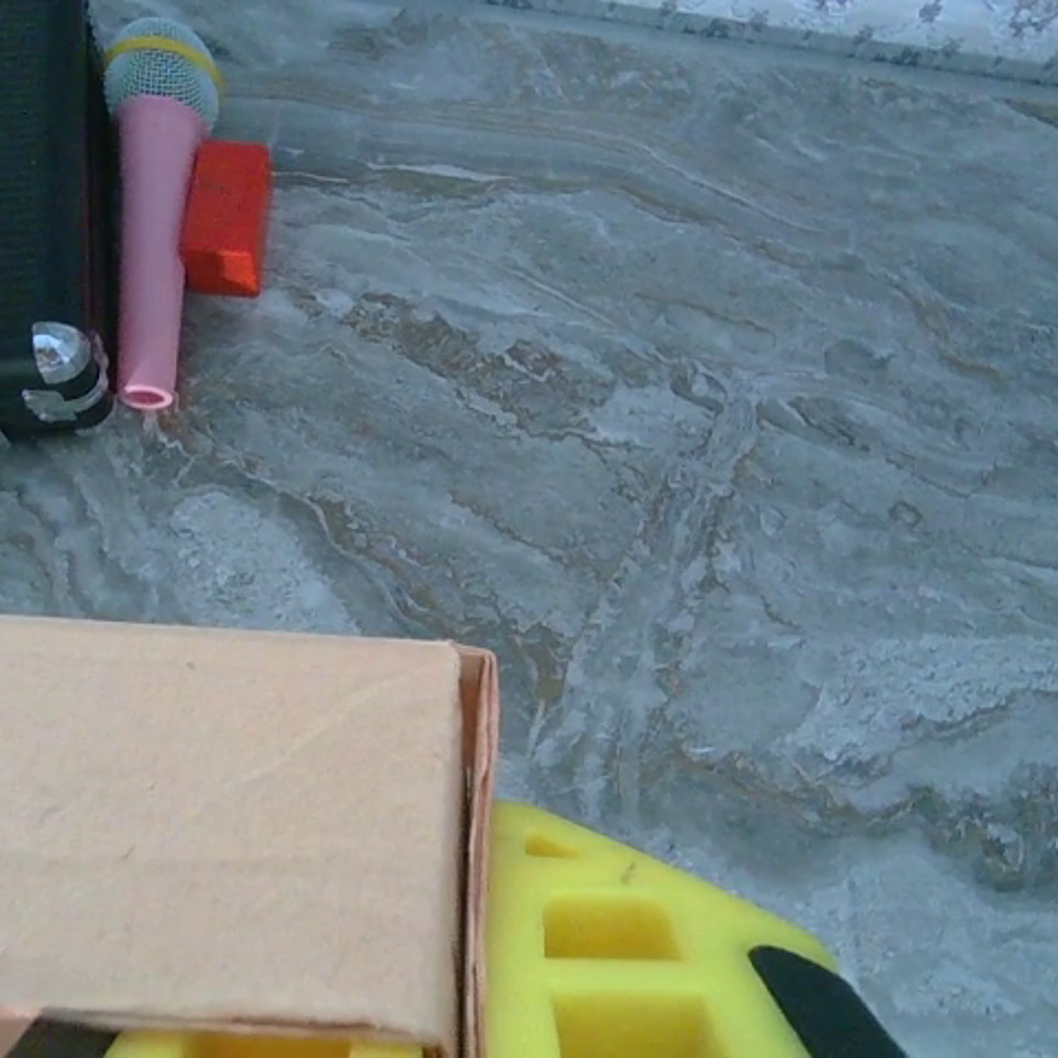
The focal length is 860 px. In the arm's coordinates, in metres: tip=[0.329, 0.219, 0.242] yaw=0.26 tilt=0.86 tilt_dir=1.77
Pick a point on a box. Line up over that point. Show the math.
Box: at (12, 821)
Spot straight below the gripper: (453, 855)
Gap right in the picture ≈ -0.035 m
Gap up in the picture ≈ 0.001 m
Picture right, in the arm's axes = (cos(yaw), sin(yaw)) = (cos(0.26), sin(0.26)) = (0.966, 0.257)
Picture up, in the arm's axes = (-sin(yaw), cos(yaw)) = (-0.257, 0.966)
Move = gap right × picture right + gap up × picture up = -0.035 × (0.966, 0.257) + 0.001 × (-0.257, 0.966) = (-0.034, -0.008) m
Goal = tip + move = (0.329, 0.219) + (-0.034, -0.008) = (0.295, 0.211) m
Length of the move = √((-0.034)² + (-0.008)²) = 0.035 m
Already lined up (within 0.02 m)? 0.035 ≥ 0.02, so no
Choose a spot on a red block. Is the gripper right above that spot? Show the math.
Red block: at (232, 181)
Spot straight below the gripper: (453, 855)
Gap right in the picture ≈ -0.076 m
Gap up in the picture ≈ 0.279 m
Picture right, in the arm's axes = (cos(yaw), sin(yaw)) = (cos(0.26), sin(0.26)) = (0.966, 0.257)
Picture up, in the arm's axes = (-sin(yaw), cos(yaw)) = (-0.257, 0.966)
Move = gap right × picture right + gap up × picture up = -0.076 × (0.966, 0.257) + 0.279 × (-0.257, 0.966) = (-0.145, 0.250) m
Goal = tip + move = (0.329, 0.219) + (-0.145, 0.250) = (0.184, 0.469) m
Length of the move = √((-0.145)² + 0.250²) = 0.289 m
Lined up (within 0.02 m)? 0.289 ≥ 0.02, so no
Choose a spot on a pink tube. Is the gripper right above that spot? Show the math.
Pink tube: at (159, 131)
Spot straight below the gripper: (453, 855)
Gap right in the picture ≈ -0.106 m
Gap up in the picture ≈ 0.296 m
Picture right, in the arm's axes = (cos(yaw), sin(yaw)) = (cos(0.26), sin(0.26)) = (0.966, 0.257)
Picture up, in the arm's axes = (-sin(yaw), cos(yaw)) = (-0.257, 0.966)
Move = gap right × picture right + gap up × picture up = -0.106 × (0.966, 0.257) + 0.296 × (-0.257, 0.966) = (-0.178, 0.259) m
Goal = tip + move = (0.329, 0.219) + (-0.178, 0.259) = (0.151, 0.478) m
Length of the move = √((-0.178)² + 0.259²) = 0.314 m
Lined up (within 0.02 m)? 0.314 ≥ 0.02, so no
